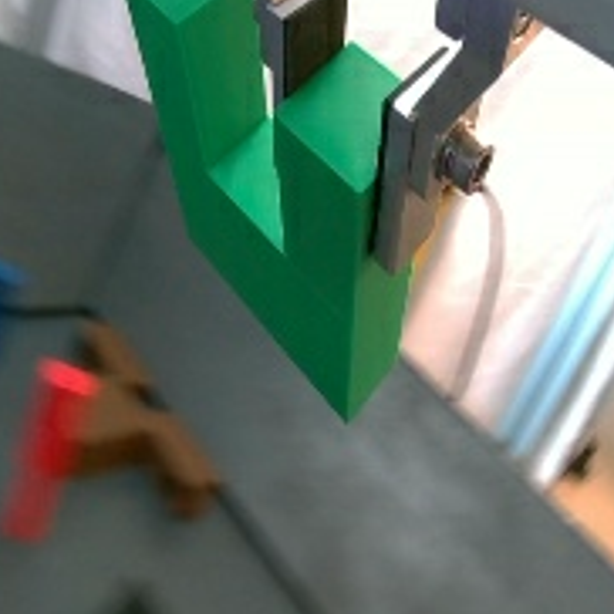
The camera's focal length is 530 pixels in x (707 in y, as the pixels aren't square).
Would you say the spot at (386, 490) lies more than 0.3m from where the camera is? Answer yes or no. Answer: Yes
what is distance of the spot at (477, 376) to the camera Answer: Approximately 0.682m
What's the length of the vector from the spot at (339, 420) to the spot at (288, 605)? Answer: Approximately 0.140m
